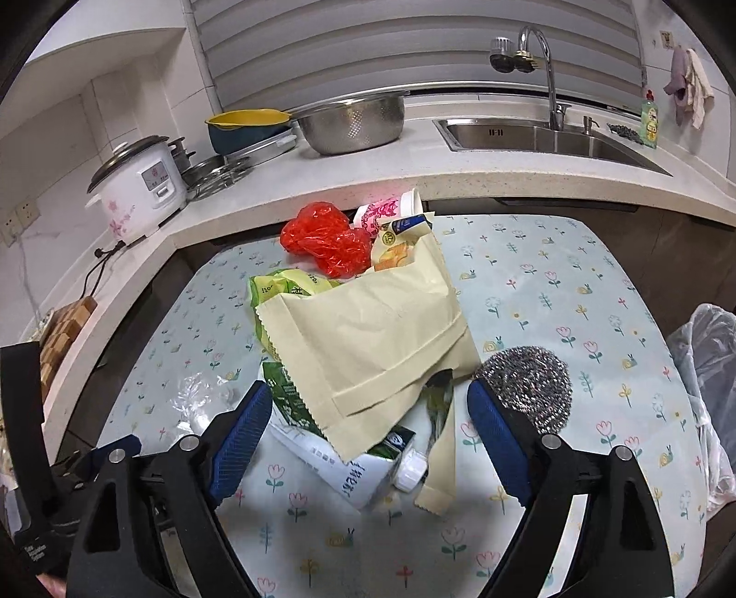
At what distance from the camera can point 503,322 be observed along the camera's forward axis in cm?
24.1

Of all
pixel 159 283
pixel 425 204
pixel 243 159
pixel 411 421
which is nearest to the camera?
pixel 411 421

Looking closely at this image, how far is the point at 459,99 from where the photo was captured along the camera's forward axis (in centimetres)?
69.8

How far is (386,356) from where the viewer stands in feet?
0.43

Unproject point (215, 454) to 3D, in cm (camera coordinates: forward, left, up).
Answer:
(6.9, 4.7, -4.4)

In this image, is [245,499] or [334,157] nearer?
[245,499]

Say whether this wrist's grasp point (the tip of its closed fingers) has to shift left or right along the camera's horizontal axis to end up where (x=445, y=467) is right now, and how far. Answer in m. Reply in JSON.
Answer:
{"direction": "right", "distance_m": 0.042}

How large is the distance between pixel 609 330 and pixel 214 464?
0.31 metres

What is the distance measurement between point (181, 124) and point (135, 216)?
637mm

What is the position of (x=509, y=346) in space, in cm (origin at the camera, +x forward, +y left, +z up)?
(22.2, -11.9, -3.2)

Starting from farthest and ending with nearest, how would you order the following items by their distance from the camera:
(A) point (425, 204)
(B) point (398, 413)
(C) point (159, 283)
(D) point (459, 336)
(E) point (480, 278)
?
(C) point (159, 283), (A) point (425, 204), (E) point (480, 278), (D) point (459, 336), (B) point (398, 413)

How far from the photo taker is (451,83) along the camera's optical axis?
679 mm

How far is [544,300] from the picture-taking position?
0.25m

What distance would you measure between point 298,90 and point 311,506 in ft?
3.52

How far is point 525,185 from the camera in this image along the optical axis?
342mm

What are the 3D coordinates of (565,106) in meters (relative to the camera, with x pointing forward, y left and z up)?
(0.548, -0.600, 0.623)

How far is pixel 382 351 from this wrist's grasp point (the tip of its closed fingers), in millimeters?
18

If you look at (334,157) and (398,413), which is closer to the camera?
(398,413)

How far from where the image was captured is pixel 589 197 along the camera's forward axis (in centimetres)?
32.6

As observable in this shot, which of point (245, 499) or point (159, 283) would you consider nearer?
point (245, 499)

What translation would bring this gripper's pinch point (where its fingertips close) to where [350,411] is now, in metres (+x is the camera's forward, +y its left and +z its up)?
(0.001, 0.010, -0.012)

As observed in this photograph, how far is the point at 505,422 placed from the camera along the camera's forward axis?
0.272 feet

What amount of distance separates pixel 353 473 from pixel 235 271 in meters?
0.39

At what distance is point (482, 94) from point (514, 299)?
0.83 metres

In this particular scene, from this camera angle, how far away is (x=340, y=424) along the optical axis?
0.428ft

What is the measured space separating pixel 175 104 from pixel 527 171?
4.004 ft

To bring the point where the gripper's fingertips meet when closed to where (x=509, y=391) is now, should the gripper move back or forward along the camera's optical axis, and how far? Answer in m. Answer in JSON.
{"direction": "forward", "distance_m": 0.031}
